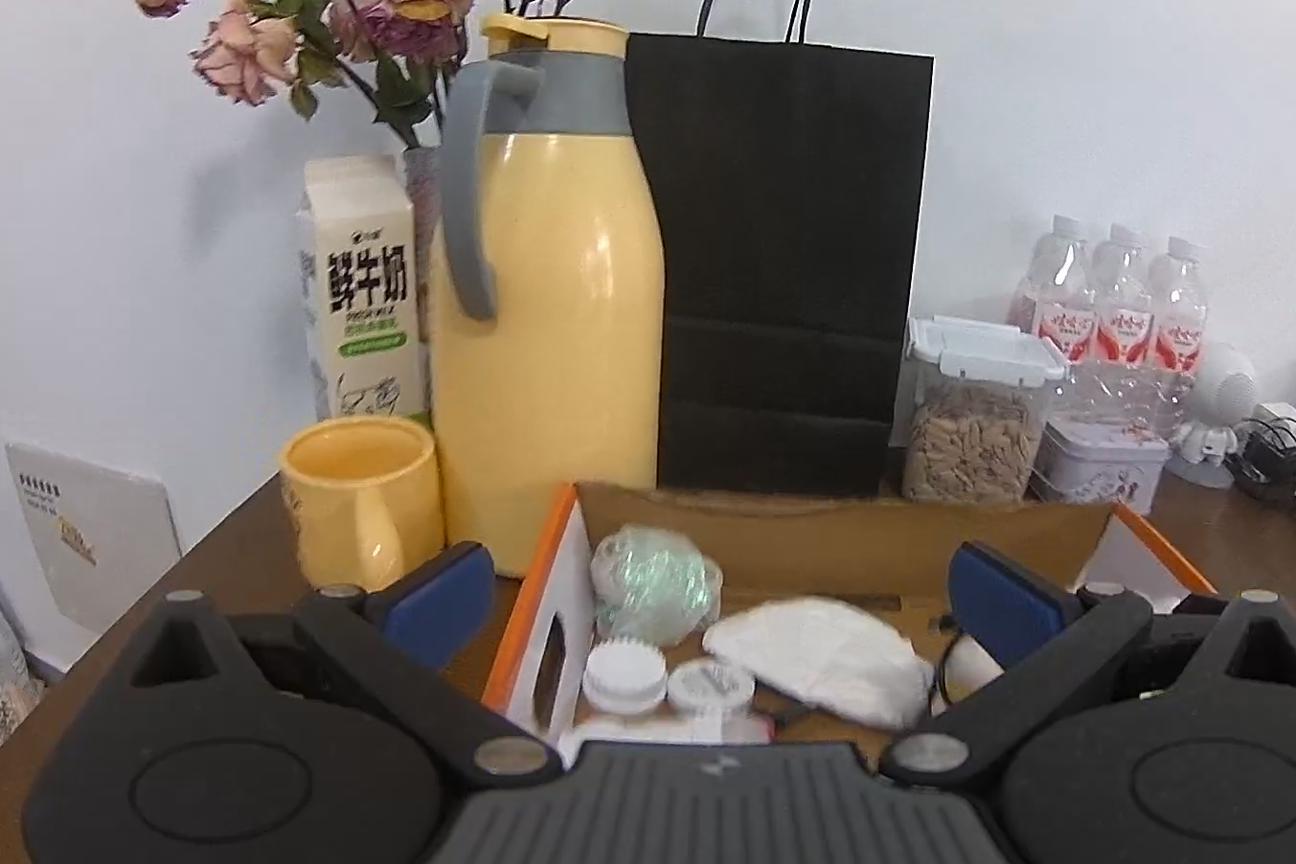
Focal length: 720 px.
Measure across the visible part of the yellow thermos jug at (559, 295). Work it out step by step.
True span ≈ 13.2 cm
Edges: (427, 295), (663, 295)
Span in the image = 663 - 427 = 236 px
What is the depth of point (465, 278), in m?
0.321
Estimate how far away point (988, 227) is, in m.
0.589
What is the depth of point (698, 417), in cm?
52.4
